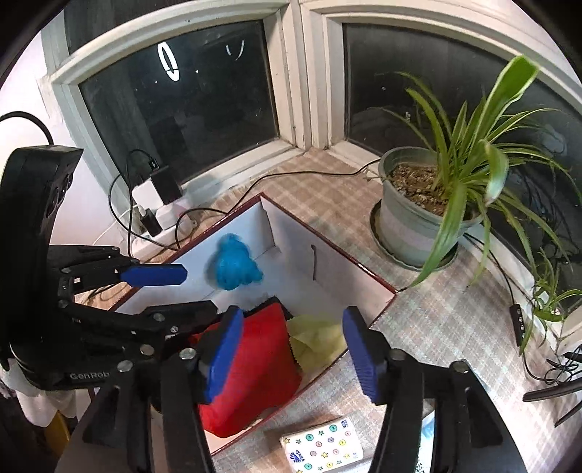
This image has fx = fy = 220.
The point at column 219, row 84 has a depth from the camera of 324 mm.
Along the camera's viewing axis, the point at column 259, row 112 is 420 mm out.
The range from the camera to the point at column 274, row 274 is 308 mm.
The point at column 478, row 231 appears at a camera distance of 288 mm.
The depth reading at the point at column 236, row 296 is 293 mm.
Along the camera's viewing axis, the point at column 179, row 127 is 337 mm out.
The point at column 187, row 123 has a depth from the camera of 343 mm.
